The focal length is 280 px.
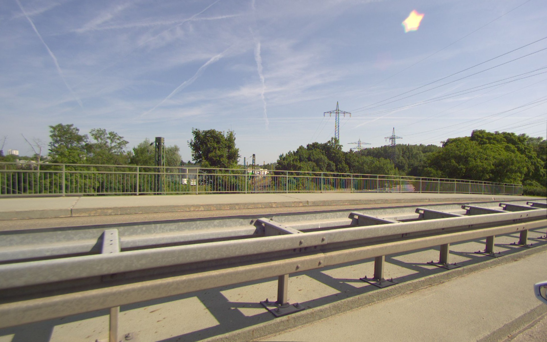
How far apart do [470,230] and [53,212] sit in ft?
32.3

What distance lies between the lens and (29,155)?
43.0m

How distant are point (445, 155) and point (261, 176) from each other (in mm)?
25694

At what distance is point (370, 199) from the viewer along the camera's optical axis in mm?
14845

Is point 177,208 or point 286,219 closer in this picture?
point 286,219

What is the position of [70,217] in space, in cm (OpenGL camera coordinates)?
(-556, -117, -761)

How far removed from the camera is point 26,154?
141 ft

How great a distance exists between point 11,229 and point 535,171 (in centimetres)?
6010

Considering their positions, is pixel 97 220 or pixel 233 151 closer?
pixel 97 220

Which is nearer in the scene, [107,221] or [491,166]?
[107,221]

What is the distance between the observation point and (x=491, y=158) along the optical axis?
96.2 ft

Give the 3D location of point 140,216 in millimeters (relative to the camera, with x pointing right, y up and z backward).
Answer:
(-3899, -1199, -8081)

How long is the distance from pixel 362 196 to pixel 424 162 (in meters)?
24.2

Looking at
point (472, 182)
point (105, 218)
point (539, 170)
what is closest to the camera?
point (105, 218)

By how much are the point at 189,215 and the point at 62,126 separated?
52967 mm

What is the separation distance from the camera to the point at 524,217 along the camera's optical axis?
4.56 meters

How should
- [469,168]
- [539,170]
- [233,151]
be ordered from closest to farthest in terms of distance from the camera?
[233,151] → [469,168] → [539,170]

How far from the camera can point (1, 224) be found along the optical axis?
6.55 metres

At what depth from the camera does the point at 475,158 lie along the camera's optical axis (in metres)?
28.1

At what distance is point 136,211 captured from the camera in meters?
8.97

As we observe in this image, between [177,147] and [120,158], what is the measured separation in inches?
993

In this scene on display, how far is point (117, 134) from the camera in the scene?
169 feet

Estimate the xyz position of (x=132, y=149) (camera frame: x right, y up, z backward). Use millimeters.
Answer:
(-27841, 4412, -54693)
